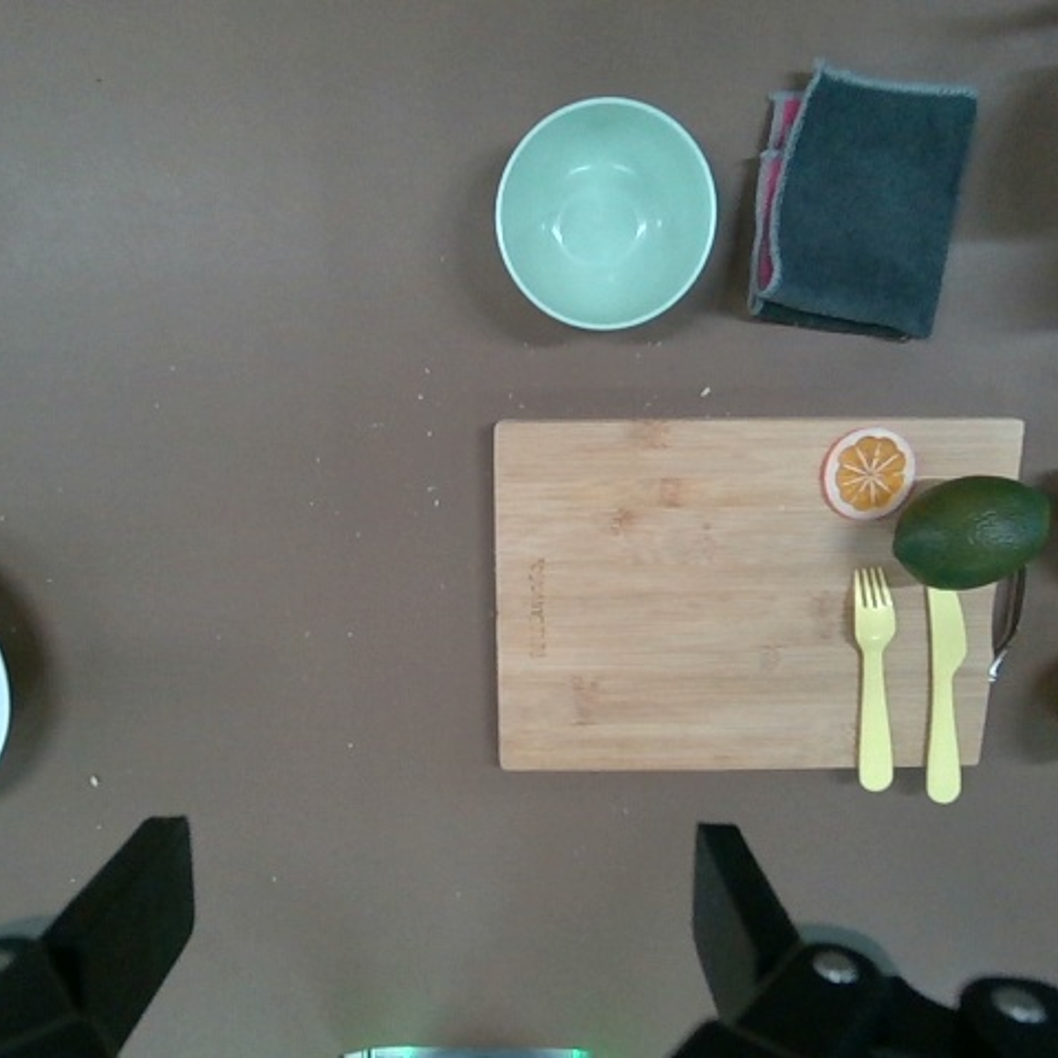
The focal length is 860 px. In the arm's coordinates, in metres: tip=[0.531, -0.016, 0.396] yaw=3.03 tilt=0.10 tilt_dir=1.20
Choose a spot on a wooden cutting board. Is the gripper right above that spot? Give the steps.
Wooden cutting board: pixel (675, 560)
Where the gripper would land: (500, 497)
Offset right in the image ≈ 0.111 m
Offset up in the image ≈ -0.042 m
Image right, in the arm's axes = (cos(yaw), sin(yaw)) = (cos(3.03), sin(3.03)) = (-0.994, 0.111)
Image up, in the arm's axes = (-sin(yaw), cos(yaw)) = (-0.111, -0.994)
Move = offset right × image right + offset up × image up = 0.111 × (-0.994, 0.111) + (-0.042) × (-0.111, -0.994) = (-0.106, 0.054) m
Goal = tip + move = (0.531, -0.016) + (-0.106, 0.054) = (0.425, 0.038) m
Distance to move = √((-0.106)² + 0.054²) = 0.119 m
Lined up (within 0.02 m)? 0.119 ≥ 0.02, so no
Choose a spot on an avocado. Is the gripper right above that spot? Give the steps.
Avocado: pixel (970, 530)
Where the gripper would land: (500, 497)
Offset right in the image ≈ 0.269 m
Offset up in the image ≈ -0.011 m
Image right, in the arm's axes = (cos(yaw), sin(yaw)) = (cos(3.03), sin(3.03)) = (-0.994, 0.111)
Image up, in the arm's axes = (-sin(yaw), cos(yaw)) = (-0.111, -0.994)
Move = offset right × image right + offset up × image up = 0.269 × (-0.994, 0.111) + (-0.011) × (-0.111, -0.994) = (-0.266, 0.041) m
Goal = tip + move = (0.531, -0.016) + (-0.266, 0.041) = (0.265, 0.025) m
Distance to move = √((-0.266)² + 0.041²) = 0.269 m
Lined up (within 0.02 m)? 0.269 ≥ 0.02, so no
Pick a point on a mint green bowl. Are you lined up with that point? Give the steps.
Mint green bowl: pixel (607, 199)
Where the gripper would land: (500, 497)
Offset right in the image ≈ 0.066 m
Offset up in the image ≈ 0.177 m
Image right, in the arm's axes = (cos(yaw), sin(yaw)) = (cos(3.03), sin(3.03)) = (-0.994, 0.111)
Image up, in the arm's axes = (-sin(yaw), cos(yaw)) = (-0.111, -0.994)
Move = offset right × image right + offset up × image up = 0.066 × (-0.994, 0.111) + 0.177 × (-0.111, -0.994) = (-0.085, -0.169) m
Goal = tip + move = (0.531, -0.016) + (-0.085, -0.169) = (0.446, -0.185) m
Distance to move = √((-0.085)² + (-0.169)²) = 0.189 m
Lined up (within 0.02 m)? 0.189 ≥ 0.02, so no
